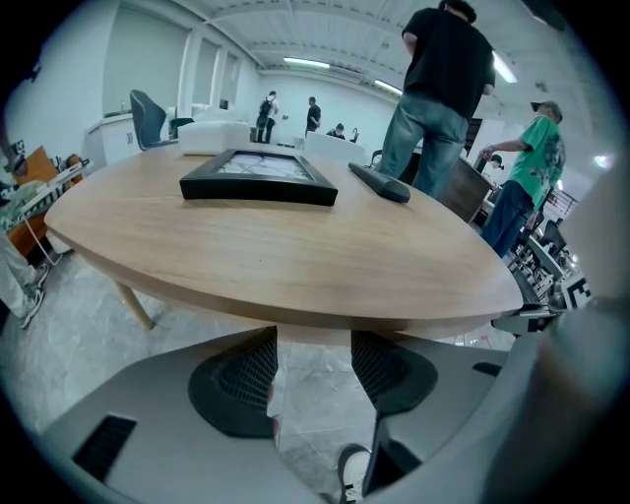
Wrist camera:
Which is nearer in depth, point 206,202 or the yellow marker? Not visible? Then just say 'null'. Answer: null
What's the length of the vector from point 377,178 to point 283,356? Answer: The straight-line distance between point 377,178 and point 283,356 is 49.4 cm.
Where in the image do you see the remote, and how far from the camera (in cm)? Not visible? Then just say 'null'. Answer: 379,184, 18.1 cm
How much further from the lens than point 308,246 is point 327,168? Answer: Behind point 308,246, at a greater camera distance, sits point 327,168, by 16.1 cm.
